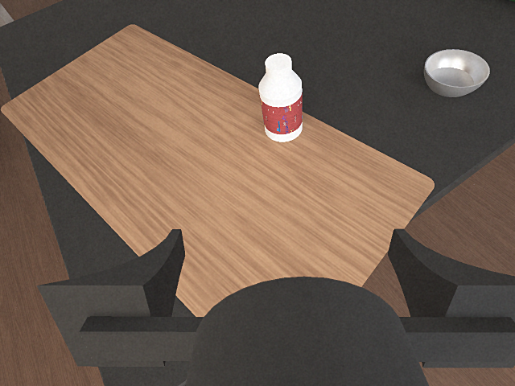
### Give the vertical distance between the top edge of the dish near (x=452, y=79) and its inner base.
2 centimeters

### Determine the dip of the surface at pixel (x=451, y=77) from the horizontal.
0 degrees

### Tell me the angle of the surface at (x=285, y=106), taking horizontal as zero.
90 degrees

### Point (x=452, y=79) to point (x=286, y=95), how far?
26 centimeters

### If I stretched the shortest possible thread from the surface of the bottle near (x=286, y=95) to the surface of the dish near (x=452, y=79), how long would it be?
18 centimeters

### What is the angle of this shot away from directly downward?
32 degrees

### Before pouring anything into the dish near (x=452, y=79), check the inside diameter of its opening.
8 centimeters

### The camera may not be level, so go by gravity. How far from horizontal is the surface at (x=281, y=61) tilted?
0 degrees

